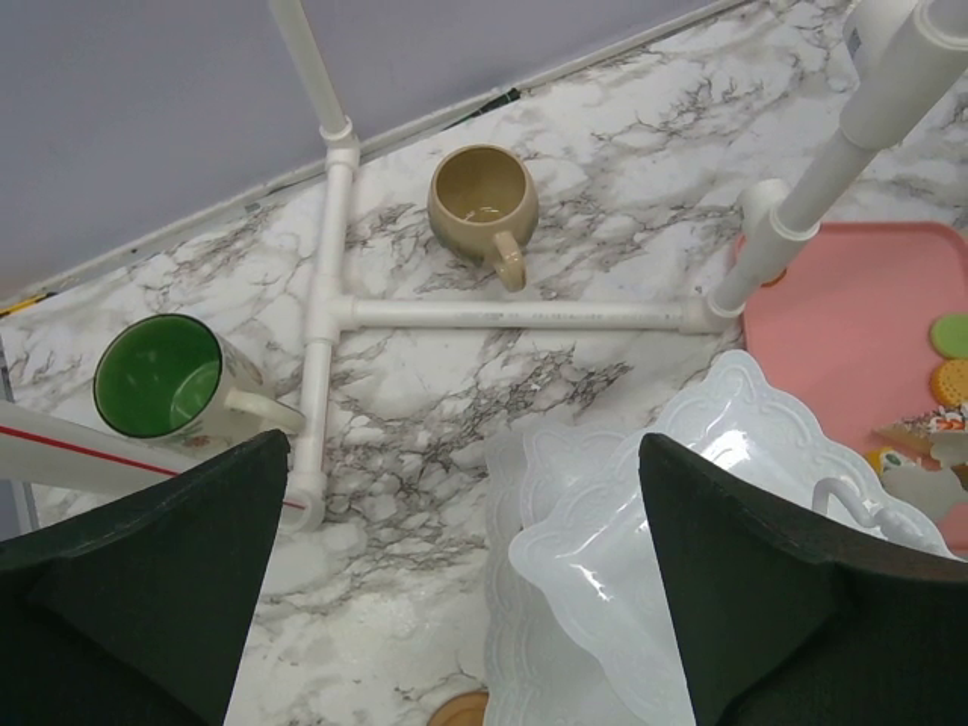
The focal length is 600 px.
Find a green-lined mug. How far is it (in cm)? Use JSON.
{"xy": [176, 386], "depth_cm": 51.3}
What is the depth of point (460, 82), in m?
0.644
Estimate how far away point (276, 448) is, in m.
0.143
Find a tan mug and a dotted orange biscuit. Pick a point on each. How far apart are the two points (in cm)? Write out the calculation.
Tan mug: pixel (481, 204), depth: about 56.8 cm
Dotted orange biscuit: pixel (946, 386), depth: about 51.4 cm
Difference across the image: about 44.2 cm
Depth difference = 56.8 - 51.4 = 5.4 cm
Total distance = sqrt(difference across the image^2 + depth difference^2) = sqrt(44.2^2 + 5.4^2) = 44.5 cm
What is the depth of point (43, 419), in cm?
21.3
